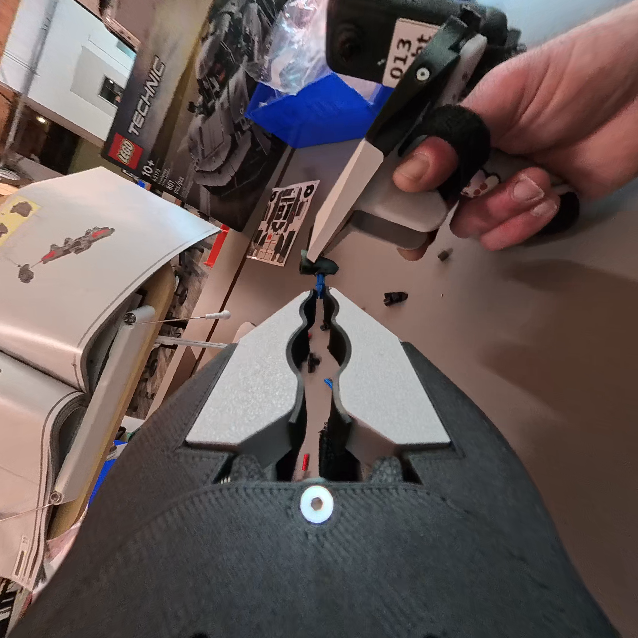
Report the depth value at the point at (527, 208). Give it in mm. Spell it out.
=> one hundred forty-seven millimetres
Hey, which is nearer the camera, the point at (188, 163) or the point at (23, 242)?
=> the point at (23, 242)
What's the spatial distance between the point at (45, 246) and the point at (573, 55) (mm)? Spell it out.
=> four hundred nineteen millimetres
